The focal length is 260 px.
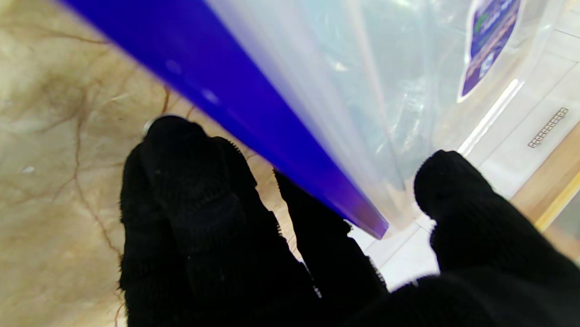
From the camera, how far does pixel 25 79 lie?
0.08m

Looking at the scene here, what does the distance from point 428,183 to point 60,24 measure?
12.2cm

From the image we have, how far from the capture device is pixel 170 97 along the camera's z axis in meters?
0.11

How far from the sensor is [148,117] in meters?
0.11

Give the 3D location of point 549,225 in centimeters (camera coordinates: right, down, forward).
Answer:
(28.2, 6.8, 27.8)

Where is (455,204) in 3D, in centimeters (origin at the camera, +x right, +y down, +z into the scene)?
(4.3, 1.1, 6.7)

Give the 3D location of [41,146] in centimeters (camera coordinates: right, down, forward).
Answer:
(-9.2, -0.6, 9.4)

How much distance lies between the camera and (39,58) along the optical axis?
0.261 feet

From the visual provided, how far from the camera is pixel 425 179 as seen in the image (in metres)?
0.08

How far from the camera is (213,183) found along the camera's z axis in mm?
61

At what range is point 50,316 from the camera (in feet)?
0.47

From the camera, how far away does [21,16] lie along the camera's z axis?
7.2 centimetres

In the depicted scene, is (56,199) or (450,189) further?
(56,199)

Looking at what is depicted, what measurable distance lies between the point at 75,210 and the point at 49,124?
1.75 inches

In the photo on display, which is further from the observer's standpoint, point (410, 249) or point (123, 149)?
point (410, 249)

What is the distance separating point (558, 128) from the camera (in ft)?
1.08

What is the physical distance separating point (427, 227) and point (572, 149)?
0.660 ft

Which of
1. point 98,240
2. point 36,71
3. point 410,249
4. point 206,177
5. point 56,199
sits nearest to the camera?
point 206,177

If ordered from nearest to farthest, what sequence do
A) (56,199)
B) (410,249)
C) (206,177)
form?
(206,177)
(56,199)
(410,249)

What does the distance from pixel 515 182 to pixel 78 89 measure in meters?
0.42

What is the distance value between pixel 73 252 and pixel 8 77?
90mm

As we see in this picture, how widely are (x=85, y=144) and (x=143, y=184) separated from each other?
0.166 ft
